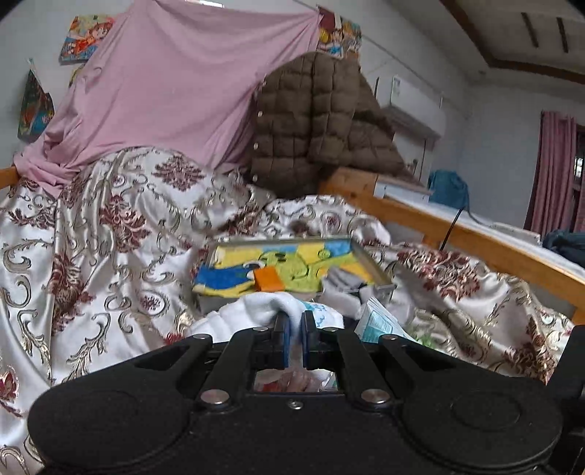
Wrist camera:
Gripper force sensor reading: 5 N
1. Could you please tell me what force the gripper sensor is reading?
The gripper force sensor is reading 5 N.
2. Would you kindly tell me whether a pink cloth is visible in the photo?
Yes, it is.
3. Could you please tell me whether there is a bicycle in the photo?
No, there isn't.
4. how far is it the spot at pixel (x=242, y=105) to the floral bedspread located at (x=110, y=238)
97.9 cm
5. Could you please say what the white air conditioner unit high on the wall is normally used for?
It is normally used to cool the air in a room.
